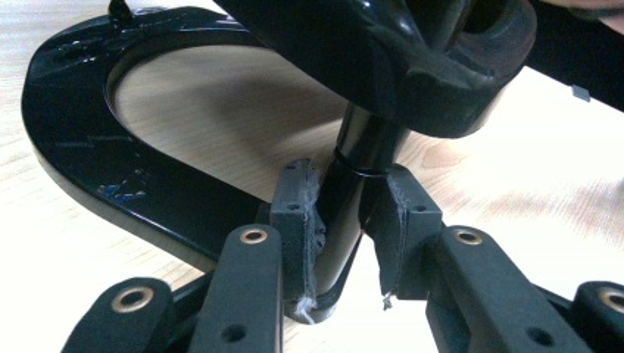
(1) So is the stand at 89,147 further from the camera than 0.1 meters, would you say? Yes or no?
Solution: yes
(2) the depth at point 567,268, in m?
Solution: 0.184 meters
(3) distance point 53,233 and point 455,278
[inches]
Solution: 6.0 inches
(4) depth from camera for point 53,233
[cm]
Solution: 13.1 centimeters
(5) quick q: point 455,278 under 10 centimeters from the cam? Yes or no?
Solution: yes
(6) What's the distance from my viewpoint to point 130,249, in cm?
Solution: 13.4 centimeters
